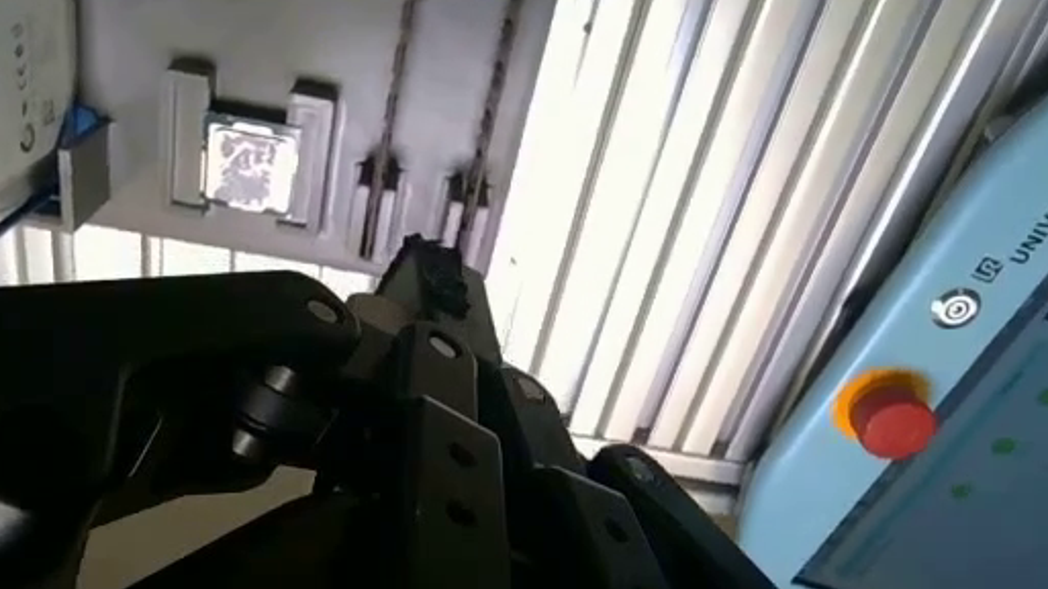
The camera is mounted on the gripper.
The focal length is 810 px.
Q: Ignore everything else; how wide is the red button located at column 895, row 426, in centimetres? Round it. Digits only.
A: 3
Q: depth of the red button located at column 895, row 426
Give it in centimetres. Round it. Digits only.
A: 32
